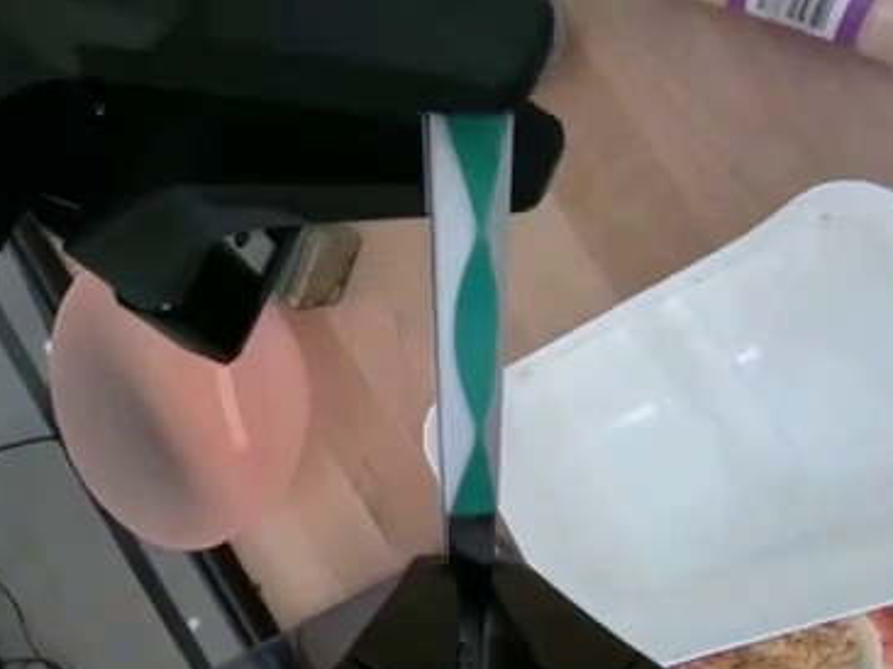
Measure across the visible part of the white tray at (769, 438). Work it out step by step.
True size ~ 15.6 cm
Edge pixels: (665, 282), (848, 616)
Apparent size = sqrt((848 - 665)**2 + (616 - 282)**2) = 381 px
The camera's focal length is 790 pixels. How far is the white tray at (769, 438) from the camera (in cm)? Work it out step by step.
Depth = focal length * true size / apparent size = 790 * 15.6 / 381 = 32.3 cm
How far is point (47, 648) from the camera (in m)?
2.265
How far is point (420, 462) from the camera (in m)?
0.439
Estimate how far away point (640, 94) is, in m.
0.338
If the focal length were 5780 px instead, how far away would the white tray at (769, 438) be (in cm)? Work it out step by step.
Depth = focal length * true size / apparent size = 5780 * 15.6 / 381 = 236.7 cm
